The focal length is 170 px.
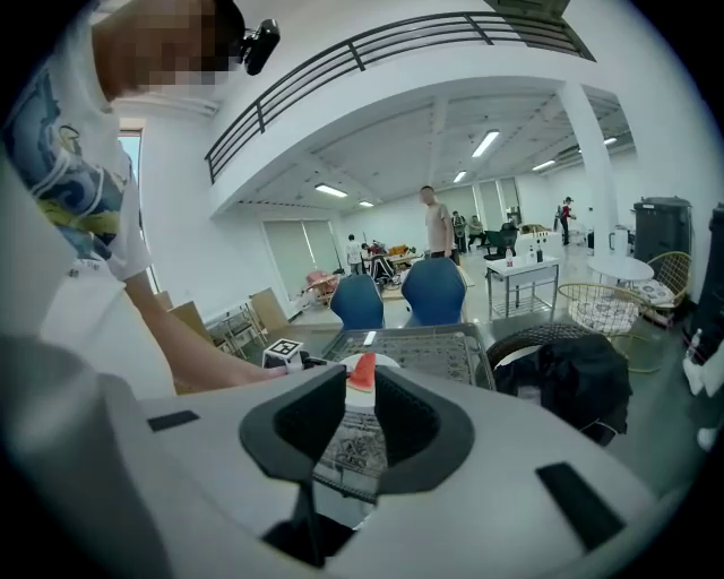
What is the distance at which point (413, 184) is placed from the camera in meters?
4.920

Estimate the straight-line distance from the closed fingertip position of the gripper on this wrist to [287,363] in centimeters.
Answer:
27.0

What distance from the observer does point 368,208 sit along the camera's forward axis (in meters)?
5.721

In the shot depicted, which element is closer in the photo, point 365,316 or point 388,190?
point 365,316

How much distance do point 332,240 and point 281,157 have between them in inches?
181.38

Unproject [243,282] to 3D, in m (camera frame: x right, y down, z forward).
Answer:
(-2.353, -0.050, 3.055)

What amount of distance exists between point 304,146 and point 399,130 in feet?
4.884

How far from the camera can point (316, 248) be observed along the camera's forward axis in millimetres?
5524

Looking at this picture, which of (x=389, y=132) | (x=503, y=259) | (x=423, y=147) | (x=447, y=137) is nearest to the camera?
(x=503, y=259)

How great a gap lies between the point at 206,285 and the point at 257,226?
1760mm

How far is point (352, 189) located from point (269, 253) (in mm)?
2820

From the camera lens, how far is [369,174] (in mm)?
3699

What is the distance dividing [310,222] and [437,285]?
17.226 ft

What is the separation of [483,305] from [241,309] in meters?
3.920

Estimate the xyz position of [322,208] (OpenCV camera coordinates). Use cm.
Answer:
(-134.3, -270.0, 570.9)

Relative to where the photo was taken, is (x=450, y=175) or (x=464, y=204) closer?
(x=450, y=175)

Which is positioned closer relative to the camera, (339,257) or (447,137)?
(447,137)

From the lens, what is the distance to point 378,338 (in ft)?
2.470

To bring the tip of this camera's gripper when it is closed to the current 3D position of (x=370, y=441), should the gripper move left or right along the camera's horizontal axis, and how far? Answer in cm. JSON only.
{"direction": "right", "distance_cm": 3.0}

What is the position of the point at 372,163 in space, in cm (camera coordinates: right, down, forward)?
(24.7, -251.6, 311.3)

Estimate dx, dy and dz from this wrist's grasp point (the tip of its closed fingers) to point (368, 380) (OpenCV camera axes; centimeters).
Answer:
(2.2, 13.7, 20.5)

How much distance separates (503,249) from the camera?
2.925 m

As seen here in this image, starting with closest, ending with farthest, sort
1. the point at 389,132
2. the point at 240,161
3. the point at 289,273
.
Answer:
1. the point at 240,161
2. the point at 389,132
3. the point at 289,273

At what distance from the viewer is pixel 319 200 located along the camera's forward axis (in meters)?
4.774

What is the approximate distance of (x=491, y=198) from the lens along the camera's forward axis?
4.635 metres

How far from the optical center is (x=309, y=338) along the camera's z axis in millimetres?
2601

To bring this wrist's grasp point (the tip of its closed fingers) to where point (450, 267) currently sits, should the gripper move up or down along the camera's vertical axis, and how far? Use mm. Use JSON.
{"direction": "up", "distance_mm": 166}
